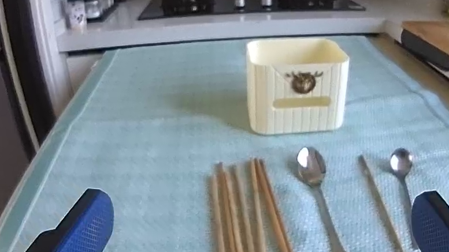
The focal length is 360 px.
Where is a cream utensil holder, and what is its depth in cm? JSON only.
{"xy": [296, 78], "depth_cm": 53.9}
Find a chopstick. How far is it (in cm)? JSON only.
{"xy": [212, 182], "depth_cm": 47.7}
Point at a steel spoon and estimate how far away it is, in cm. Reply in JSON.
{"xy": [312, 169], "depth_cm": 47.7}
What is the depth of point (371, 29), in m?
1.05
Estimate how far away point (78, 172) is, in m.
0.48
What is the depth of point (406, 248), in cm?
35.8
